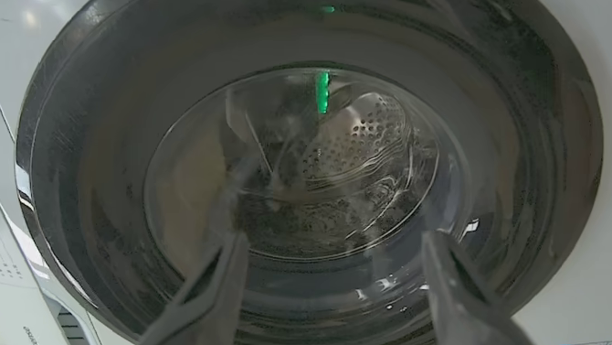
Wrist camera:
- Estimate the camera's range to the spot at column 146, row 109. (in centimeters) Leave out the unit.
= 33.2
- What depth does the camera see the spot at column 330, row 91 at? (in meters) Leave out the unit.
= 0.391
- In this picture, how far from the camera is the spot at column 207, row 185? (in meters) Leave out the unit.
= 0.438
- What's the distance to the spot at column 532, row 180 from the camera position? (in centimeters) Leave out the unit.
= 38.2
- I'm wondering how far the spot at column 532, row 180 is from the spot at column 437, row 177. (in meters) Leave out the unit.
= 0.086
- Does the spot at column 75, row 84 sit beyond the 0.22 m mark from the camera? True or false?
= True.
